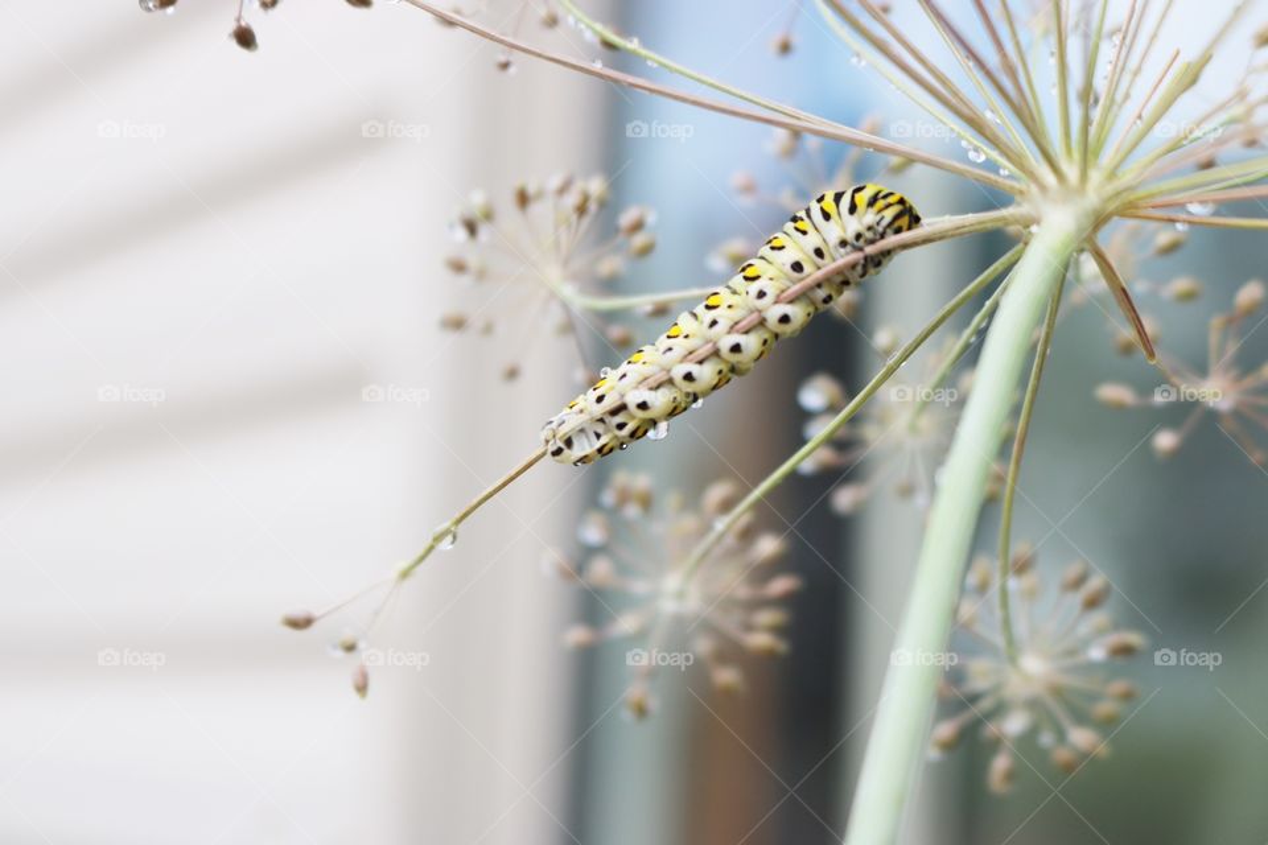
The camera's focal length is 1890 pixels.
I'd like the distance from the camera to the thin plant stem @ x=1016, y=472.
137 mm

